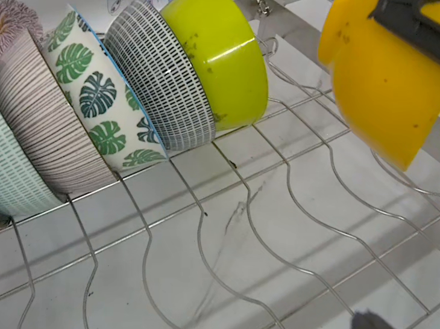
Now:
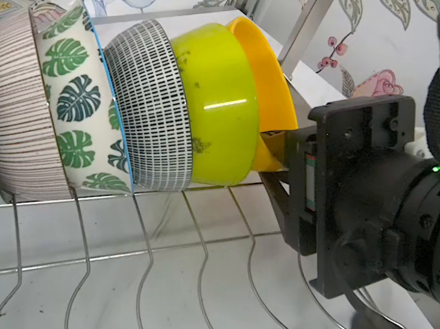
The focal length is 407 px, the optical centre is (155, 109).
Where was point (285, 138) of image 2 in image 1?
moved
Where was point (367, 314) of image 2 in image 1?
on the gripper
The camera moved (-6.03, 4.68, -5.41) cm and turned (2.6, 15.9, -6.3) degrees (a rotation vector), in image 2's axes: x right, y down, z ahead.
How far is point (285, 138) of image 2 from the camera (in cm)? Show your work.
Same point in image 1: it moved, so can't triangulate
Depth by eye ≈ 23.4 cm
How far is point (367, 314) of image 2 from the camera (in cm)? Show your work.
Same point in image 1: it moves with the camera, so can't triangulate
Depth by eye ≈ 9.2 cm
